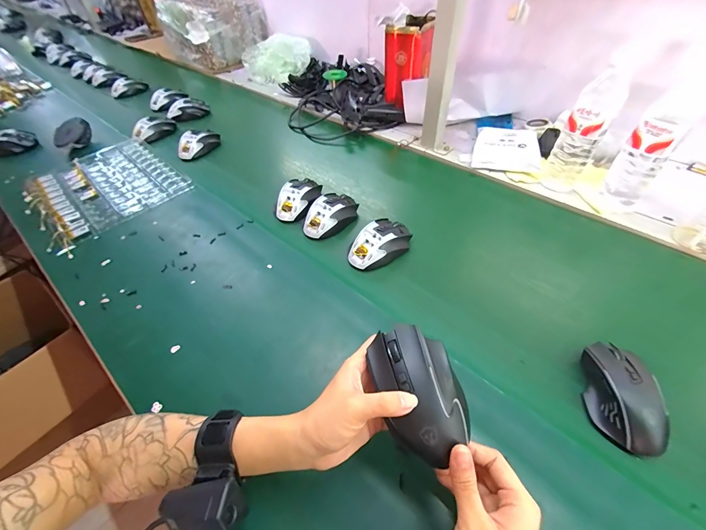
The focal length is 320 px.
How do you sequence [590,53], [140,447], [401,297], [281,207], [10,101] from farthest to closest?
[10,101] > [590,53] > [281,207] > [401,297] > [140,447]

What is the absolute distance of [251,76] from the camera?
113.8cm

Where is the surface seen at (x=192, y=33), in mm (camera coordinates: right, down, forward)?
(-536, -775, 1079)

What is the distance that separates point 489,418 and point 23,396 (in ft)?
3.600

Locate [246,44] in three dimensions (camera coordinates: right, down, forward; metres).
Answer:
(-0.395, -0.815, 1.189)

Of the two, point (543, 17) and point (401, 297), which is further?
point (543, 17)

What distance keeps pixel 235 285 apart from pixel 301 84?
757 mm

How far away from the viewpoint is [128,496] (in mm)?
293

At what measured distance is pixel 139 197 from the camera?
654 mm

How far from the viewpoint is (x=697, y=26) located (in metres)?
0.585

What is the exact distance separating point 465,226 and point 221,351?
0.669m

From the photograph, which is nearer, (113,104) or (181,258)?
(181,258)

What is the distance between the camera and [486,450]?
0.278m

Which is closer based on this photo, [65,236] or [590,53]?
[65,236]

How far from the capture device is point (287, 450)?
0.269m

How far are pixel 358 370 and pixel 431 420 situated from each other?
75mm

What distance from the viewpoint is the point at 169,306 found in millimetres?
474

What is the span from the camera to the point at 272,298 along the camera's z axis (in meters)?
0.490

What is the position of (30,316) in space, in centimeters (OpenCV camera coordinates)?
(-104.3, 16.8, 104.1)

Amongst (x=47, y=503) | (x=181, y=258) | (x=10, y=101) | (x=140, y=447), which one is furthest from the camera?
(x=10, y=101)

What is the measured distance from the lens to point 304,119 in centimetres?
90.6

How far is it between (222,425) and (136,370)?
0.203 m

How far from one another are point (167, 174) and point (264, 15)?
85.2 cm
